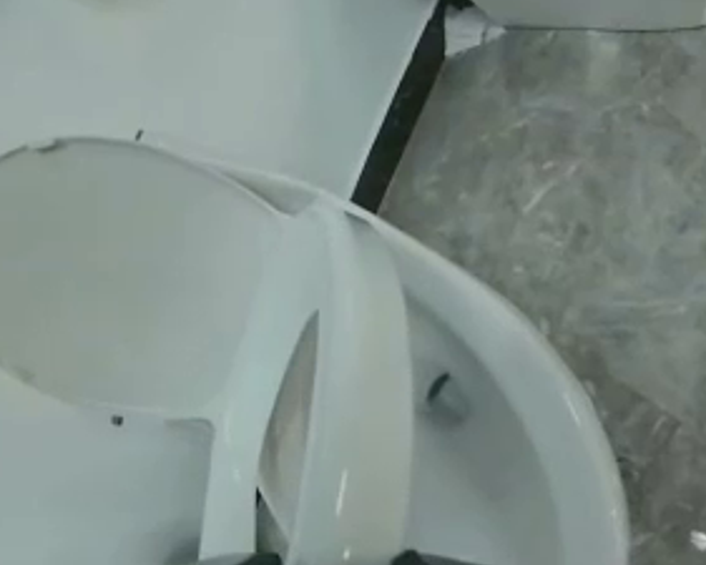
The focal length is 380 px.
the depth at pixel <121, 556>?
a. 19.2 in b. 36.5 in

b.

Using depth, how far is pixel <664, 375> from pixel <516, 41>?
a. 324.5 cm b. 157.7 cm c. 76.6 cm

c.

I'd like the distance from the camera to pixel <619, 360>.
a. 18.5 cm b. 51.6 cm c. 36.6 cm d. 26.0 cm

b.

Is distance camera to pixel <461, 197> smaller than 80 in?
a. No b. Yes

b.

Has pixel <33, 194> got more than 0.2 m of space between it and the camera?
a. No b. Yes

b.

